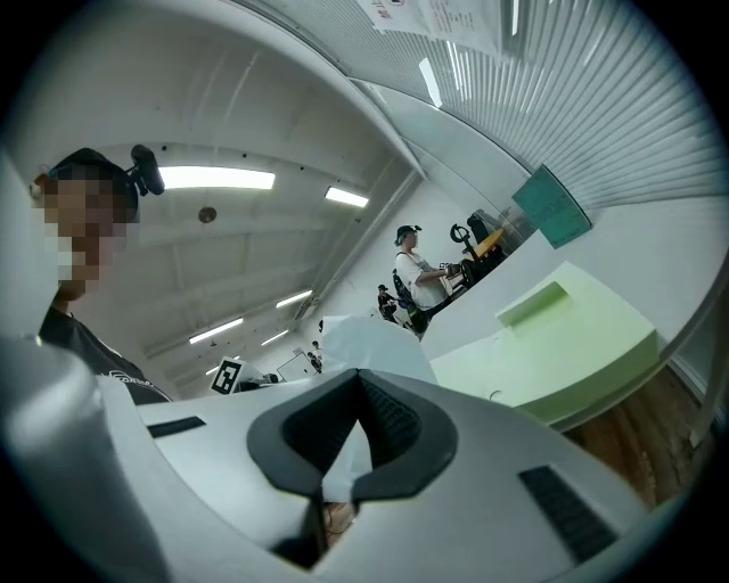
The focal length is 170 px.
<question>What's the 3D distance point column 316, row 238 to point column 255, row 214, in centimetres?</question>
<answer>202.2cm</answer>
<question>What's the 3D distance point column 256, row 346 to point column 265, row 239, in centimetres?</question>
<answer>490.0cm</answer>
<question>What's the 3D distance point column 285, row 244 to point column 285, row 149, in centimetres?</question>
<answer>229.9cm</answer>
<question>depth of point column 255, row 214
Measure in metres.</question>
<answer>2.813m</answer>
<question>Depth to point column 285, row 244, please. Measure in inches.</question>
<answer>159.2in</answer>
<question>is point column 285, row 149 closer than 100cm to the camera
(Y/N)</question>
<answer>N</answer>
